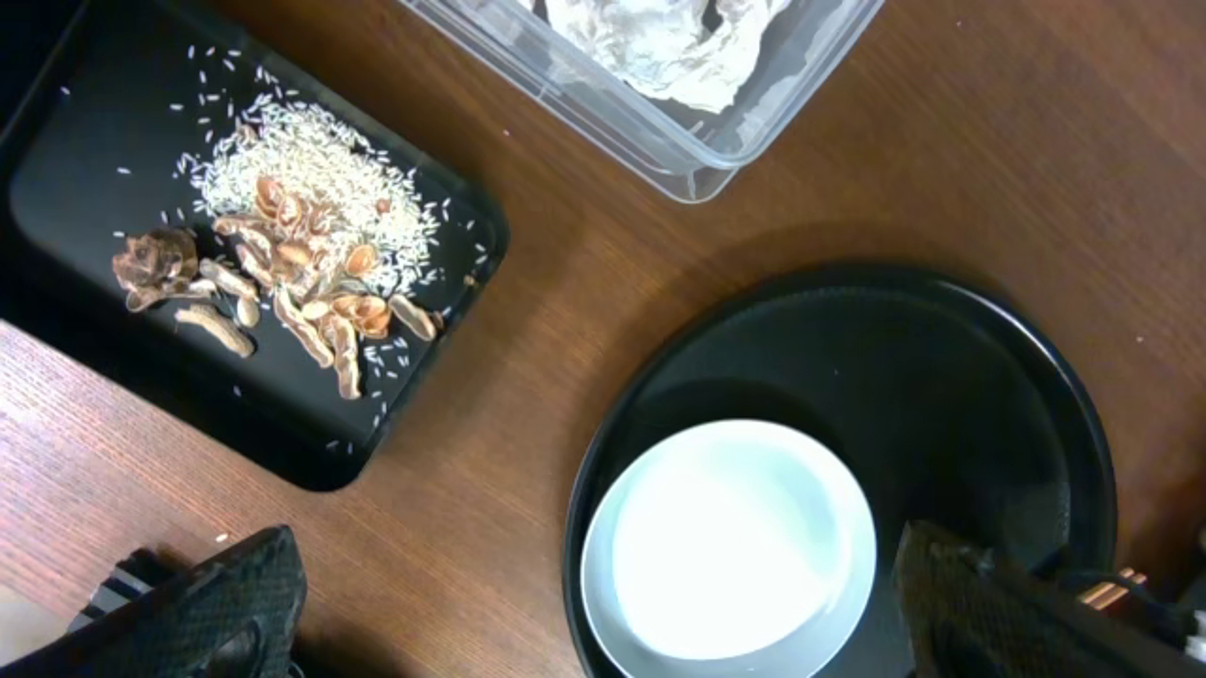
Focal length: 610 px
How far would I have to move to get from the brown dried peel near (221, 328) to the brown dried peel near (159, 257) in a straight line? 48 mm
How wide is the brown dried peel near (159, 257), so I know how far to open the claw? 28 mm
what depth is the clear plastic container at 361 mm
